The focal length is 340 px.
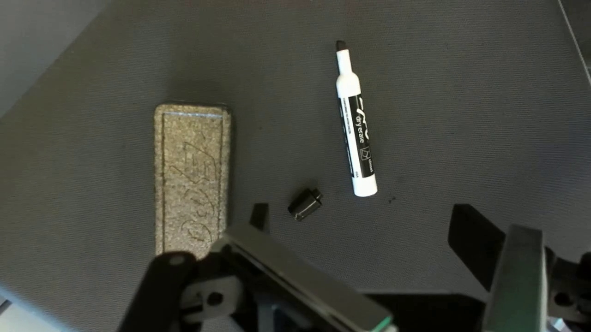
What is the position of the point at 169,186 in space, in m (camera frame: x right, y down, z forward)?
(-0.090, 0.014, 0.241)

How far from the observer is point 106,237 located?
0.269 m

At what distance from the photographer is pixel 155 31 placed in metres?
0.237

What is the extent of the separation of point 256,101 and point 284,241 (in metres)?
0.120

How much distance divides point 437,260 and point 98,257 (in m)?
0.294

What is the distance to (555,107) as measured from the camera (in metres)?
0.284

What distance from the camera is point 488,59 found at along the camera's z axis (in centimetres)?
26.7

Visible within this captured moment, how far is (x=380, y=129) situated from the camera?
27.3 centimetres

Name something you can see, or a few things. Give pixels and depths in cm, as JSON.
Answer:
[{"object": "small black cap", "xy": [305, 204], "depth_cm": 26.9}, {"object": "eraser", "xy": [194, 175], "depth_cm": 24.1}, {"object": "white dry-erase pen", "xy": [355, 124], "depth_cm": 26.1}]

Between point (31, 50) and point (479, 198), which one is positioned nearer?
point (31, 50)

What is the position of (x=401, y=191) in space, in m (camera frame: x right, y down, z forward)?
(0.089, 0.021, 0.291)

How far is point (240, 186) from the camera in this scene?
274 millimetres

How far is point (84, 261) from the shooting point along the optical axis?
272 millimetres

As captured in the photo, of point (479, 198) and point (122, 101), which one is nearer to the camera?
point (122, 101)

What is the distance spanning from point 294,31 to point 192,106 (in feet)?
0.300

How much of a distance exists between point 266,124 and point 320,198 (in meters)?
0.075

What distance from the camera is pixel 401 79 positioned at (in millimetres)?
264
